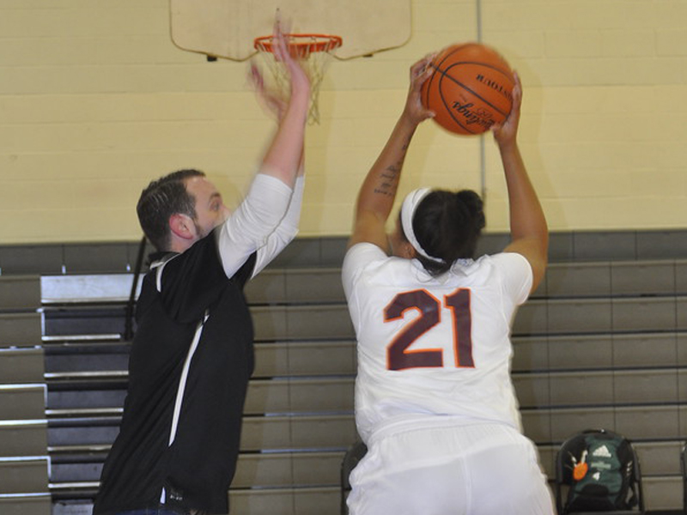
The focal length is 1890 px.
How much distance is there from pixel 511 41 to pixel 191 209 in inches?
354

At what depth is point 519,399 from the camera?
14469 millimetres

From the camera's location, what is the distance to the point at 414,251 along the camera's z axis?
5.95 m

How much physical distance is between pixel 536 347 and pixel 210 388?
9176 millimetres

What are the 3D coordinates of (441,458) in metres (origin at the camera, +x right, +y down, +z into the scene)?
(0.28, 0.57, 5.38)

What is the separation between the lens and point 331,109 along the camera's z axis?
580 inches

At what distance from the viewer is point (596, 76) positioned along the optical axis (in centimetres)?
1495

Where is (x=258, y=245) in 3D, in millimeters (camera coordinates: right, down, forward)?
(-254, -37, 5625)

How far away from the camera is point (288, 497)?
14180mm

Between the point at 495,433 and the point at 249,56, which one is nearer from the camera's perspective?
the point at 495,433

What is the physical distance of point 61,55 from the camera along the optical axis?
1448 centimetres

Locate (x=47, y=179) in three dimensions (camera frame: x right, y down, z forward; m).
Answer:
(-2.27, -0.60, 14.52)

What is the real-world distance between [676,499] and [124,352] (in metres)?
4.32

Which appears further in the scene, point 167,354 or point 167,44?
point 167,44

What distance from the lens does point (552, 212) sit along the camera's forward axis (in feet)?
49.0

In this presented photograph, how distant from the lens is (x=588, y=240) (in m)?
15.0

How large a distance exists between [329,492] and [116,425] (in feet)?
5.46

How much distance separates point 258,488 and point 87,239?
2324 millimetres

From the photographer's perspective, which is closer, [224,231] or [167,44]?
[224,231]

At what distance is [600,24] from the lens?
14930 millimetres

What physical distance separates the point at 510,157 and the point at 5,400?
809 centimetres
